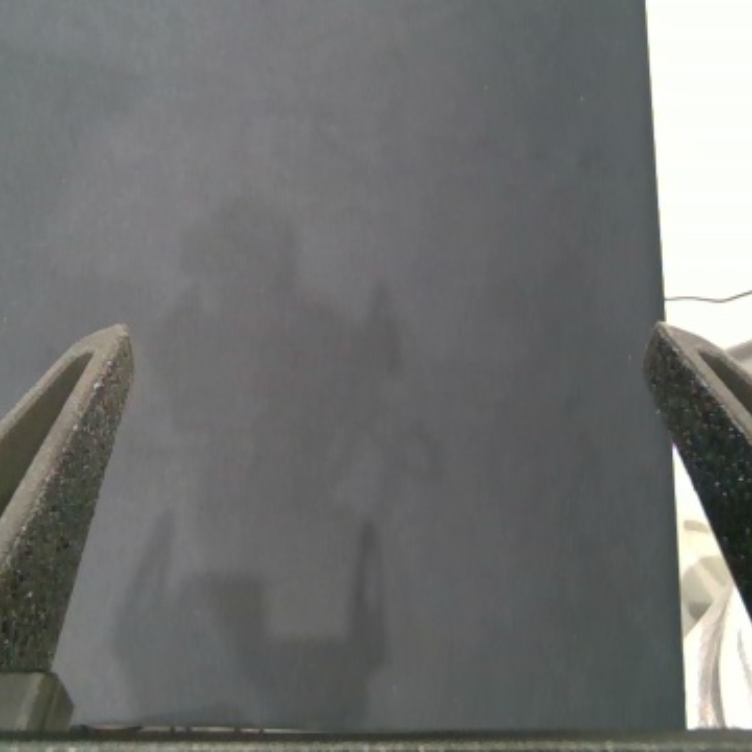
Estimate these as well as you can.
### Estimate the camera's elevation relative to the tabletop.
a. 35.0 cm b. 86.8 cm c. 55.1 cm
a. 35.0 cm

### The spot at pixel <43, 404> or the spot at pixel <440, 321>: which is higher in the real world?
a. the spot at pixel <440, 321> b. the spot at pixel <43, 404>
b. the spot at pixel <43, 404>

